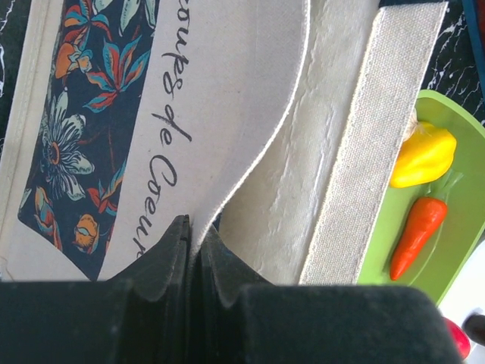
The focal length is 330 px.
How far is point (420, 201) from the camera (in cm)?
50.4
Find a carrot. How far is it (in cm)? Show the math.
Location: (428, 210)
Edge pixels: (389, 270), (437, 198)
Apparent size = √((437 - 389)² + (270 - 198)²) = 87 px
Actual size ≈ 13.3 cm
Distance = focal length × actual size / apparent size = 330 × 13.3 / 87 = 50.4 cm
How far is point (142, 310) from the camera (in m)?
0.042
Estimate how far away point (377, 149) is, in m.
0.154
